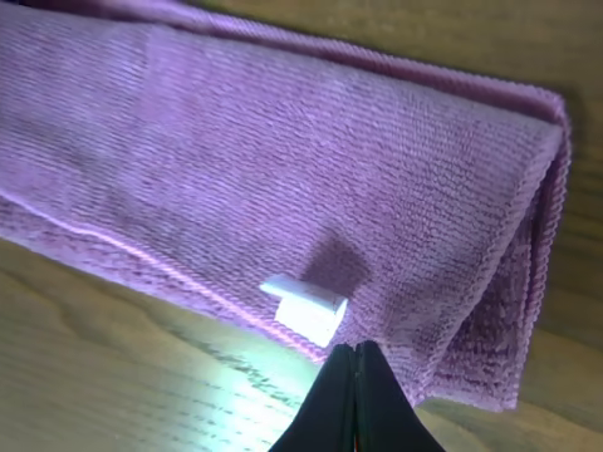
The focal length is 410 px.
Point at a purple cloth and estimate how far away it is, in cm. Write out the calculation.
Location: (204, 151)
Opposite edges: (209, 314), (277, 29)
Size in pixels = √((277 - 209)² + (314 - 29)²) = 293 px
Physical size ≈ 10.9 cm
Depth = focal length × physical size / size in pixels = 410 × 10.9 / 293 = 15.3 cm
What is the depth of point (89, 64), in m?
0.157
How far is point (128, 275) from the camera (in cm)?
16.0
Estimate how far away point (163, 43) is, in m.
0.153
